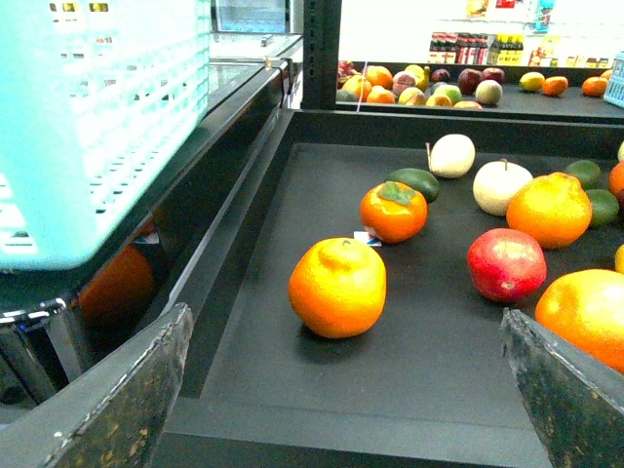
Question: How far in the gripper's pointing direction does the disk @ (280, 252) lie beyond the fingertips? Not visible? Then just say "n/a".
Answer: n/a

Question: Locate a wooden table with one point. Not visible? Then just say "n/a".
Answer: n/a

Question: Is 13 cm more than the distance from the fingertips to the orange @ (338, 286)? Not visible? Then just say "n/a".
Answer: no

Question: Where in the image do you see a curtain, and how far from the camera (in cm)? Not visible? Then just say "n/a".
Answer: n/a

